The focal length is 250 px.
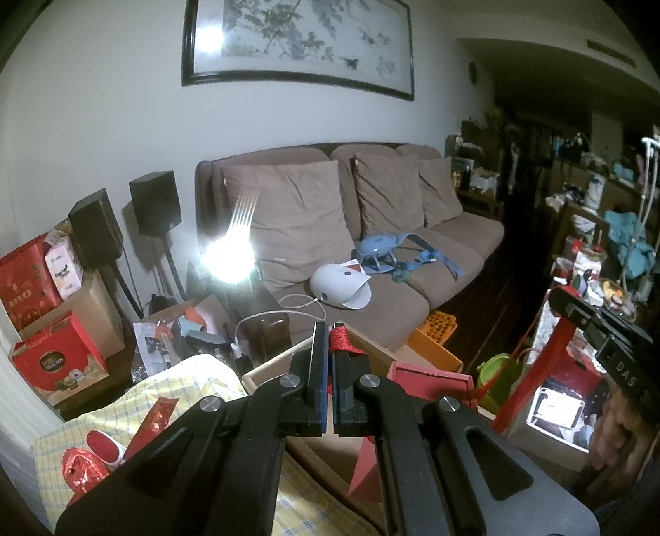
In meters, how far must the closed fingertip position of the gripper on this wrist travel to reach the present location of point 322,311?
0.781

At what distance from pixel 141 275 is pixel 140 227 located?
307 mm

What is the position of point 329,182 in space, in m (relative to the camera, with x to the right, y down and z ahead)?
(0.004, -0.403, 1.190)

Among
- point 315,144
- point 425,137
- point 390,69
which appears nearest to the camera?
point 315,144

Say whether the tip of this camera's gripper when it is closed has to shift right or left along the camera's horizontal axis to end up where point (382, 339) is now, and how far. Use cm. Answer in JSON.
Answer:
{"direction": "right", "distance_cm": 18.3}

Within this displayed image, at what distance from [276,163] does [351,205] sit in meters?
0.465

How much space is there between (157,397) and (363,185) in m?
1.311

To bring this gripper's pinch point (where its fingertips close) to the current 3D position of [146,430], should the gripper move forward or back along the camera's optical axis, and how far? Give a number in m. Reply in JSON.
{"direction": "forward", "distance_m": 0.153}

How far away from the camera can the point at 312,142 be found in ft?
4.396

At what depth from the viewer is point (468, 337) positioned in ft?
4.158

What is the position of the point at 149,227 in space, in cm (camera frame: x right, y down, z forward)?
(-71.2, -15.1, 82.1)

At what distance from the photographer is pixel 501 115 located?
268.8cm

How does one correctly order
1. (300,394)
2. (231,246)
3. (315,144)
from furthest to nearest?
(315,144), (231,246), (300,394)

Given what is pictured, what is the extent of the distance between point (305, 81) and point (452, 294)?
53.84 inches

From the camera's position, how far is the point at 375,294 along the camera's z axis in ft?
3.267

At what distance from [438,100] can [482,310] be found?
2.030 m

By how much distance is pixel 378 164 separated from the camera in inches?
53.65

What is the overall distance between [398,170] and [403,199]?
7.22 inches

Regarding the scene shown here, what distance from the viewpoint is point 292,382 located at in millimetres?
77

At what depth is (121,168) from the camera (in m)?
0.762

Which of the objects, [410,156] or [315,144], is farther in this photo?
[410,156]

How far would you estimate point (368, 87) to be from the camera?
55.79 inches

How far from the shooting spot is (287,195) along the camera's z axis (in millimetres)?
1036

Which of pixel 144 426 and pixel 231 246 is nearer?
pixel 144 426

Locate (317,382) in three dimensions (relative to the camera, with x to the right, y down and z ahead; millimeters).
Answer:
(-4, 40, 80)

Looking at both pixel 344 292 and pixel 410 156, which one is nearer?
pixel 344 292

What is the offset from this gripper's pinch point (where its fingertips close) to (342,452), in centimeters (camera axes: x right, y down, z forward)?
(2.5, 31.3, 24.7)
